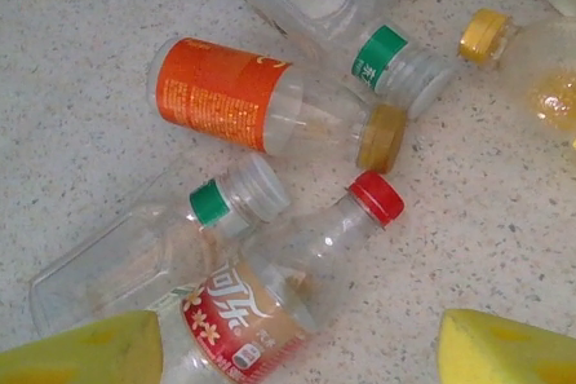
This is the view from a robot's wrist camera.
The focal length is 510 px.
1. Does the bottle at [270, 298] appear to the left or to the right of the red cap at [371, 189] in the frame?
left
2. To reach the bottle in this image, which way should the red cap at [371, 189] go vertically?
down
